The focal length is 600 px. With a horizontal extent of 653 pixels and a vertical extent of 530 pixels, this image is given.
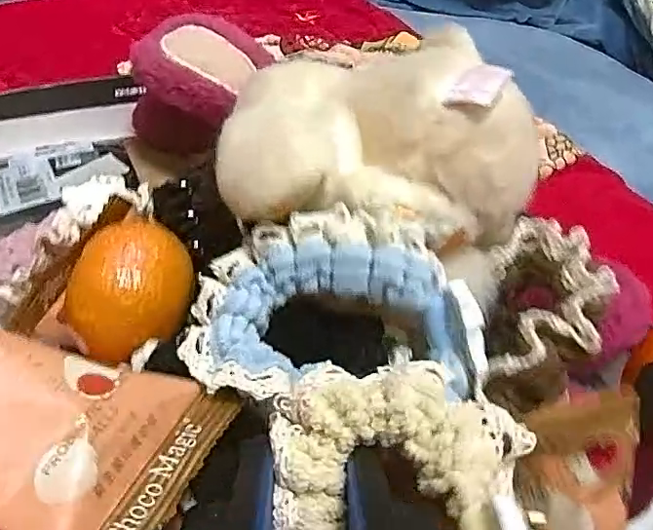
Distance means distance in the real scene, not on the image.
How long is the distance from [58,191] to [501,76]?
194 millimetres

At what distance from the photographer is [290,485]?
0.348 feet

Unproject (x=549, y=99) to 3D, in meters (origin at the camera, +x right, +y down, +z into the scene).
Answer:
(0.220, -0.164, 0.546)

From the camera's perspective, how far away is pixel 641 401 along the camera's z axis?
0.455ft

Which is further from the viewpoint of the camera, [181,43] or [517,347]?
[181,43]

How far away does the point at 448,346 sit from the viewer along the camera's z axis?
0.131 m

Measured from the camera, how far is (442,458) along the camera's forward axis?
0.347ft

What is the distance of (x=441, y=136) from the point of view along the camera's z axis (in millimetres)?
136

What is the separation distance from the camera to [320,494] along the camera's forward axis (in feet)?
0.349

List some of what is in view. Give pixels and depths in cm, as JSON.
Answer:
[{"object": "blue scrunchie", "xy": [334, 282], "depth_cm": 13.1}, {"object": "cream knitted scrunchie", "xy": [364, 428], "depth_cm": 11.0}, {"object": "shallow box", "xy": [32, 135], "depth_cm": 27.6}, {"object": "brown scrunchie", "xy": [558, 301], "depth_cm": 14.0}, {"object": "Choco-Magic packet", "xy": [91, 457], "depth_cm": 9.6}, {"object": "cream plush toy", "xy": [383, 126], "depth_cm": 14.3}]

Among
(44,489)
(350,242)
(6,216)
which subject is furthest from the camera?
(6,216)

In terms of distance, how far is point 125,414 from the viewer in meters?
0.105

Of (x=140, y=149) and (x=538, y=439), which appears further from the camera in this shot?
(x=140, y=149)

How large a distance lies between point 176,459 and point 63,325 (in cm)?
8.2

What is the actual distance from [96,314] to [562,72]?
2.149 ft

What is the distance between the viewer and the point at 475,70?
141mm

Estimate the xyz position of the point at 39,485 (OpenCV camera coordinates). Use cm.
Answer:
(-5.0, 3.8, 9.0)

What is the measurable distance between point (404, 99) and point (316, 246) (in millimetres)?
43
